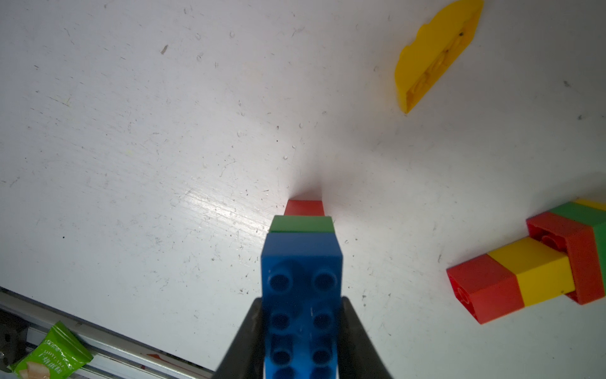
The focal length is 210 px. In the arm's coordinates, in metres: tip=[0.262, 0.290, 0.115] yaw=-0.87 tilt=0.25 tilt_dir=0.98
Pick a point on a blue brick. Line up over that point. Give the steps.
Blue brick: pixel (302, 262)
Spot straight below the gripper: (302, 308)
Gap right in the image ≈ 0.001 m
Gap up in the image ≈ 0.027 m
Image right, in the arm's axes = (cos(yaw), sin(yaw)) = (cos(-0.87), sin(-0.87)) = (0.645, -0.764)
Image up, in the arm's axes = (-sin(yaw), cos(yaw)) = (0.764, 0.645)
Move = gap right × image right + gap up × image up = 0.001 × (0.645, -0.764) + 0.027 × (0.764, 0.645) = (0.021, 0.017) m
Goal = tip + move = (0.262, 0.290) + (0.021, 0.017) = (0.283, 0.307) m
Length of the move = √(0.021² + 0.017²) = 0.027 m
Already lined up (within 0.02 m)? 0.027 ≥ 0.02, so no
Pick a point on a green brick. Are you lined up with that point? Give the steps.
Green brick: pixel (302, 224)
Spot straight below the gripper: (302, 308)
Gap right in the image ≈ -0.001 m
Gap up in the image ≈ 0.030 m
Image right, in the arm's axes = (cos(yaw), sin(yaw)) = (cos(-0.87), sin(-0.87)) = (0.645, -0.764)
Image up, in the arm's axes = (-sin(yaw), cos(yaw)) = (0.764, 0.645)
Move = gap right × image right + gap up × image up = -0.001 × (0.645, -0.764) + 0.030 × (0.764, 0.645) = (0.022, 0.020) m
Goal = tip + move = (0.262, 0.290) + (0.022, 0.020) = (0.284, 0.310) m
Length of the move = √(0.022² + 0.020²) = 0.030 m
Lined up (within 0.02 m)? 0.030 ≥ 0.02, so no
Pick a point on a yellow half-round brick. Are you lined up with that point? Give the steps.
Yellow half-round brick: pixel (436, 59)
Spot straight below the gripper: (302, 308)
Gap right in the image ≈ 0.081 m
Gap up in the image ≈ 0.115 m
Image right, in the arm's axes = (cos(yaw), sin(yaw)) = (cos(-0.87), sin(-0.87)) = (0.645, -0.764)
Image up, in the arm's axes = (-sin(yaw), cos(yaw)) = (0.764, 0.645)
Move = gap right × image right + gap up × image up = 0.081 × (0.645, -0.764) + 0.115 × (0.764, 0.645) = (0.140, 0.012) m
Goal = tip + move = (0.262, 0.290) + (0.140, 0.012) = (0.402, 0.302) m
Length of the move = √(0.140² + 0.012²) = 0.141 m
Lined up (within 0.02 m)? 0.141 ≥ 0.02, so no
